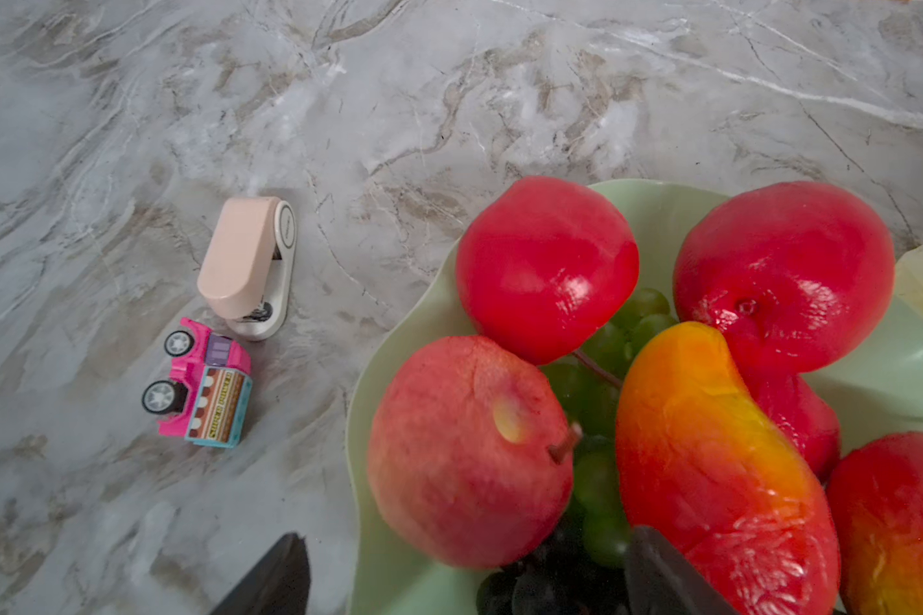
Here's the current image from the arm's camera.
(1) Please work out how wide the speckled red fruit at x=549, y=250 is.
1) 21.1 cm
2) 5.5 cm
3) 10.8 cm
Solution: 2
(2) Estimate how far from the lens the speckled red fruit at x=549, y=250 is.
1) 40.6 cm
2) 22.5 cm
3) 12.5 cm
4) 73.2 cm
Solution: 3
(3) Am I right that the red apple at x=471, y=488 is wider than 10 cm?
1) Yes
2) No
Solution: 2
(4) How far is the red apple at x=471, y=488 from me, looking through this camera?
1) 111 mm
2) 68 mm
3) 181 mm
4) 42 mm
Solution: 1
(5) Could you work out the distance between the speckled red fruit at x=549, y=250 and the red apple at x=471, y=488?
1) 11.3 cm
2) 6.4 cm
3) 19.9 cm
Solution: 2
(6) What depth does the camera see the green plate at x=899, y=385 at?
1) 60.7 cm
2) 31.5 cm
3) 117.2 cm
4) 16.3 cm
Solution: 4
